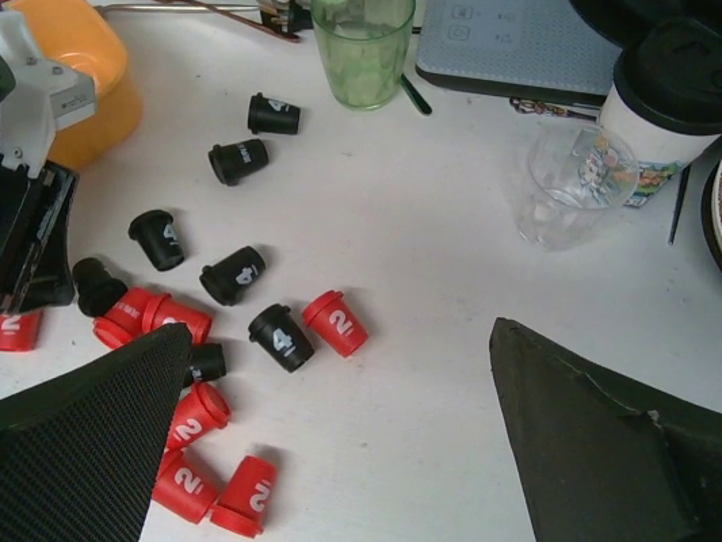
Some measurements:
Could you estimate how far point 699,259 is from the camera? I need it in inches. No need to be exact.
16 inches.
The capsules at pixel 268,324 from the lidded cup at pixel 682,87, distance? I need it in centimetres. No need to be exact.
30 centimetres.
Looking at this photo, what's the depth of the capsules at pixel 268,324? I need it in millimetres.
363 millimetres.
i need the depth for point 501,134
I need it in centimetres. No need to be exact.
47 centimetres.
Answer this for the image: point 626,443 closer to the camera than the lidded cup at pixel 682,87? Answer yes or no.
Yes.
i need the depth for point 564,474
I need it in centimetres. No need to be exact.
10 centimetres.
